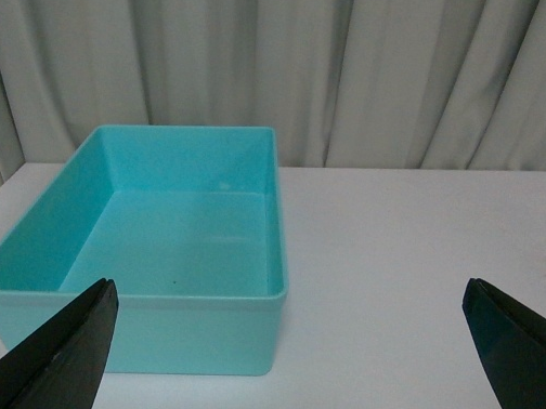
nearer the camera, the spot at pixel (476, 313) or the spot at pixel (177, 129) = the spot at pixel (476, 313)
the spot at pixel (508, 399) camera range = 91 millimetres
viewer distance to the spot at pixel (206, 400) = 350 millimetres
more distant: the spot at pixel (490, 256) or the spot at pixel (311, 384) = the spot at pixel (490, 256)
